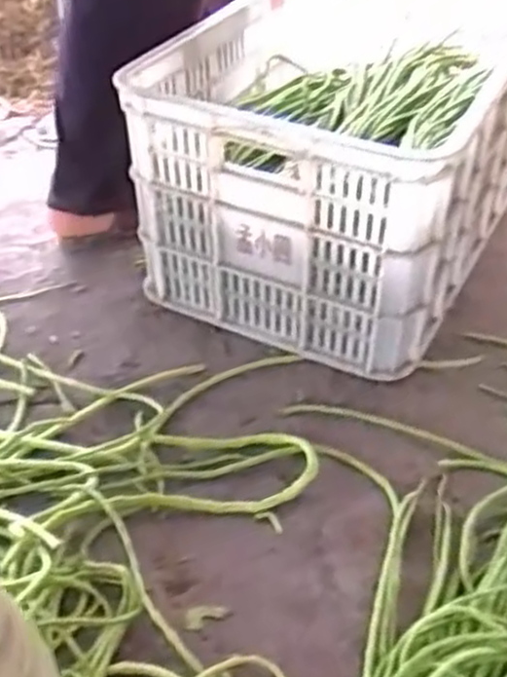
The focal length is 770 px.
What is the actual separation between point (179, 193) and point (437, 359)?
1.307ft

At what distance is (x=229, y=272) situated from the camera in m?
1.01

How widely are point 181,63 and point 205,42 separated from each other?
61 millimetres

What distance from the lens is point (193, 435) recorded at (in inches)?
36.27

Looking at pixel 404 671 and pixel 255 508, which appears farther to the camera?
pixel 255 508

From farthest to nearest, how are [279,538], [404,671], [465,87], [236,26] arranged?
1. [236,26]
2. [465,87]
3. [279,538]
4. [404,671]

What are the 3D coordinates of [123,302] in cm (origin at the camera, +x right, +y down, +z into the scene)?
(-19.5, -5.4, 115.5)

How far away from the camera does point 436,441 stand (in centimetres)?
89.4

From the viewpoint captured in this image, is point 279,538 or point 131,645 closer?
point 131,645

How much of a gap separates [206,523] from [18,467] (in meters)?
0.23

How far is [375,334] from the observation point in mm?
948

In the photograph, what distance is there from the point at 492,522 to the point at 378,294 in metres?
0.28

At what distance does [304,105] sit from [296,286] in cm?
31.2

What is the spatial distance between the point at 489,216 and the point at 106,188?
0.61 m

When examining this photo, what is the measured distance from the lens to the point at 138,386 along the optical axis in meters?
1.00

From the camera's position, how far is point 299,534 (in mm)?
802

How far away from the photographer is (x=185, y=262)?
40.97 inches

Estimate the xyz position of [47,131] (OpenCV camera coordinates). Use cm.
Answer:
(-44.7, -44.8, 168.1)

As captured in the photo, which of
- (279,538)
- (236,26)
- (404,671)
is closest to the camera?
(404,671)

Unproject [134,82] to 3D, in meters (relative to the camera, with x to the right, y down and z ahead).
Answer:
(-0.141, -0.304, 0.926)

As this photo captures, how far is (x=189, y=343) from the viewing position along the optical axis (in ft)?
3.48

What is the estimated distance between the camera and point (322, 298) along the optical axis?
96.2 centimetres

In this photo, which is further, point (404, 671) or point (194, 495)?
point (194, 495)
